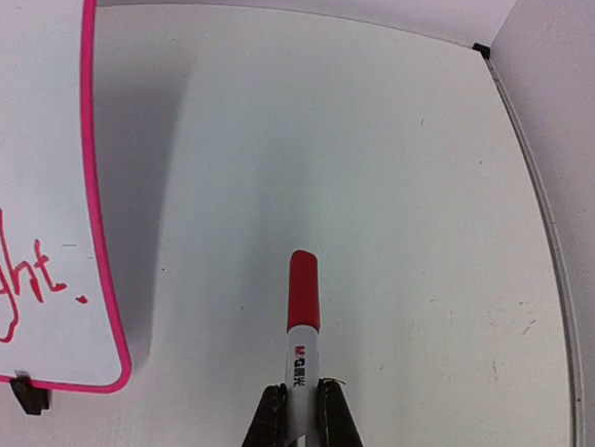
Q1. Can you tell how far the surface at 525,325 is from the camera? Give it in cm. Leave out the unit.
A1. 26.4

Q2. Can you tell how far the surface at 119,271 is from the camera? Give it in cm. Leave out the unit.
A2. 24.9

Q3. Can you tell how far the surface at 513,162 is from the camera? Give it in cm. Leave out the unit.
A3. 35.3

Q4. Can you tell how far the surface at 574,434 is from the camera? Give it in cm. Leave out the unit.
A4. 21.6

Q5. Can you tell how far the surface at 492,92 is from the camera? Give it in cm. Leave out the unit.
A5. 41.2

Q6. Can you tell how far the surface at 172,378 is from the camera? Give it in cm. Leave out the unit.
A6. 22.0

